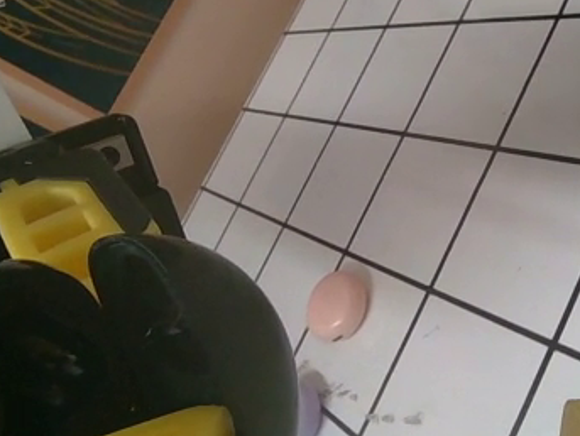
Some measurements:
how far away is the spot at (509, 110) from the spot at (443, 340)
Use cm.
Roughly 15.5 centimeters.

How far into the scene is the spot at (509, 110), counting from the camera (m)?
0.420 meters or so.

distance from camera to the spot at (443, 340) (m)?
It's roughly 0.385 meters from the lens.

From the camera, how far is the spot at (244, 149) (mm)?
720 millimeters from the camera.

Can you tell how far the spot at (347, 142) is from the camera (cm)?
The depth is 56.1 centimeters.

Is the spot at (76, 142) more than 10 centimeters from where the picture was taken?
yes

